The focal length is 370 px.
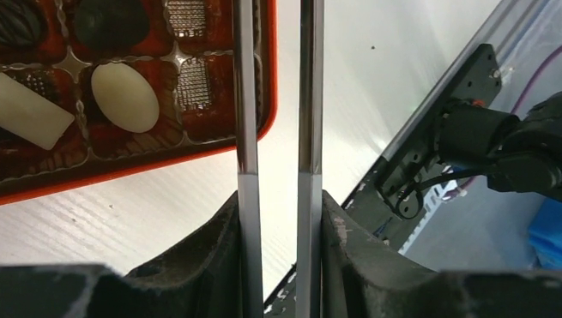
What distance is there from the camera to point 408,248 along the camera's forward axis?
0.421 metres

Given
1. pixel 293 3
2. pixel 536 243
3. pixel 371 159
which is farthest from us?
pixel 536 243

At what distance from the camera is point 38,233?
20.6cm

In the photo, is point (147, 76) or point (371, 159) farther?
point (371, 159)

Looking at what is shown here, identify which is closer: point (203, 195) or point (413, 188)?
point (203, 195)

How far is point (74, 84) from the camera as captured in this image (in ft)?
0.571

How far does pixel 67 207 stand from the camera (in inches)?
8.27

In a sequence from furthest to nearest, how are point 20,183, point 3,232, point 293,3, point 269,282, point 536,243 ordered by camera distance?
point 536,243 > point 269,282 > point 293,3 > point 3,232 > point 20,183

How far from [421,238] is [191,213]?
0.292 metres

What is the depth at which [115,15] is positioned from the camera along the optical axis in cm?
16.7

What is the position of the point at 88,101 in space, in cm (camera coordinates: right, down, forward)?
(-9.3, -2.8, 17.9)

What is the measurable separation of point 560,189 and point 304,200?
0.267 metres

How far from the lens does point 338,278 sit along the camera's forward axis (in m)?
0.074

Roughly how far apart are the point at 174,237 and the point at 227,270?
18.7 cm

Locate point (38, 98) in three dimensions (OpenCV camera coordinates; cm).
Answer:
(-11.1, -2.8, 16.9)

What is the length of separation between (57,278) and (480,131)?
36.1 cm

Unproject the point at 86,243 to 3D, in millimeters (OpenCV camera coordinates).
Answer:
(-116, 50, 222)

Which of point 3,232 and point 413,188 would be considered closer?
point 3,232

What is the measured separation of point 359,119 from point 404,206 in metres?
0.116

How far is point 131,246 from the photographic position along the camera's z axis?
23.9 cm

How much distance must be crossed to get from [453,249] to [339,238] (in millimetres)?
457

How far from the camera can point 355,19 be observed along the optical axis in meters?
0.284

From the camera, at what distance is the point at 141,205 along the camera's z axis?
0.767 feet
